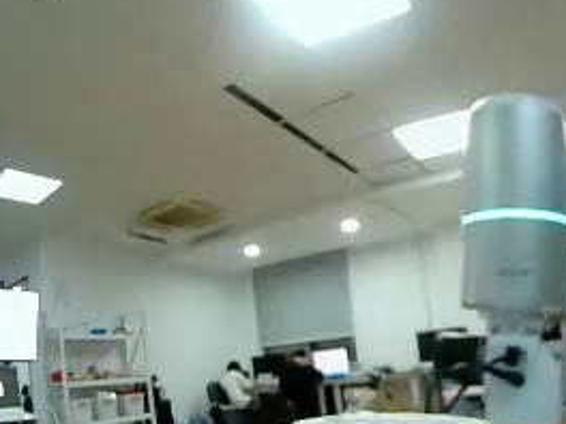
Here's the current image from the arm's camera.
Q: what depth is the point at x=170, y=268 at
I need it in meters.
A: 5.92 m.
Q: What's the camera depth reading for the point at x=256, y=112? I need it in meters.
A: 3.03 m.
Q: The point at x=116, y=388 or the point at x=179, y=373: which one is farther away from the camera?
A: The point at x=179, y=373.
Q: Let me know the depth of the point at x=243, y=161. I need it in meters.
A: 3.72 m.
